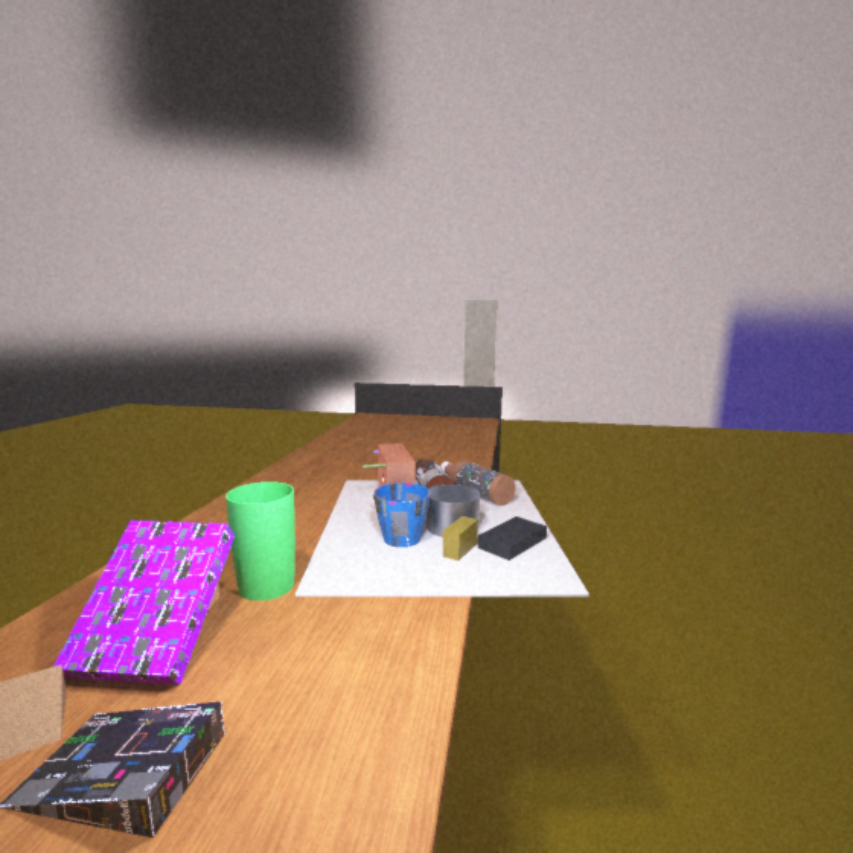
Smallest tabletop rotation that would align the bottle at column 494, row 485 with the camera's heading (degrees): 36
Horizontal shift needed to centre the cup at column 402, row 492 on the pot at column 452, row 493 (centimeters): 10.6
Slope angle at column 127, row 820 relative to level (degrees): 90
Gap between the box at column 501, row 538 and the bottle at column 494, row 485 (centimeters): 10.3
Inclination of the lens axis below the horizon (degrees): 12
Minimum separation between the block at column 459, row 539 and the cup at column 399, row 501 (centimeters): 4.9
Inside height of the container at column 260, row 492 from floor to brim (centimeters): 14.5
